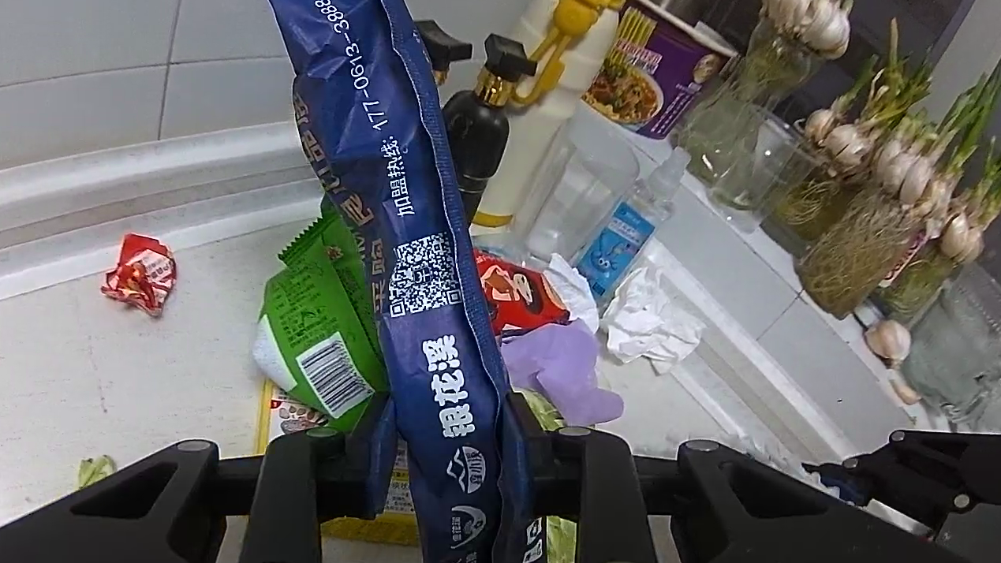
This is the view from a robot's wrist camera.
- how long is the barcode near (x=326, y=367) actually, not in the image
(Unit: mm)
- 29 mm
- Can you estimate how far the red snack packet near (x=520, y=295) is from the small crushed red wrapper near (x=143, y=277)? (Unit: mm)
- 198 mm
